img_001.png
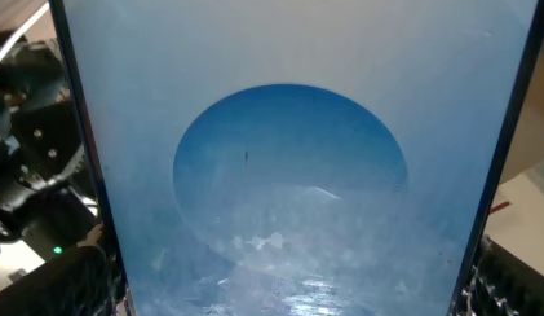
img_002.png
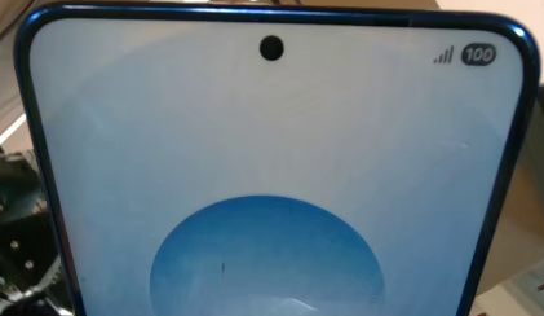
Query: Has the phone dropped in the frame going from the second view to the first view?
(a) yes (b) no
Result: b
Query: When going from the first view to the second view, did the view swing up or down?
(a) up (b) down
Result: a
